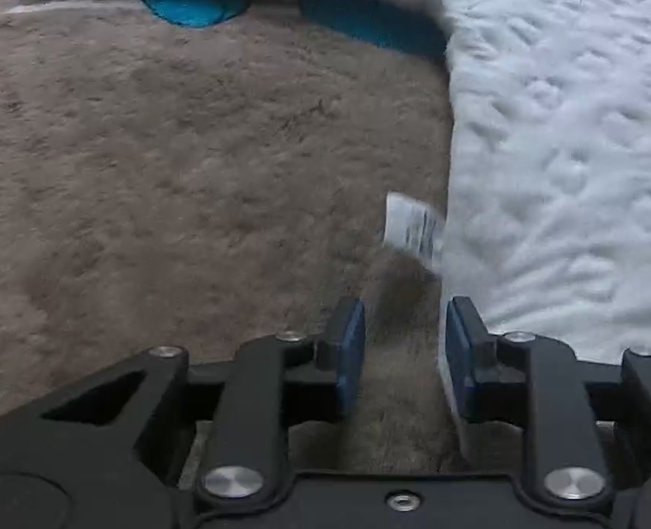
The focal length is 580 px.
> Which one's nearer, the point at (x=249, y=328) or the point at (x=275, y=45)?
point at (x=249, y=328)
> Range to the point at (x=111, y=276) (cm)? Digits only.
16
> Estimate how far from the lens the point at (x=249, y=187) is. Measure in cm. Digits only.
19
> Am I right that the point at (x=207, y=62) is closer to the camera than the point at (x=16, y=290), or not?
no
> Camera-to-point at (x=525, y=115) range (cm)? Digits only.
21
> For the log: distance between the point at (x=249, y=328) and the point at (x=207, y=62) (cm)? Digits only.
12
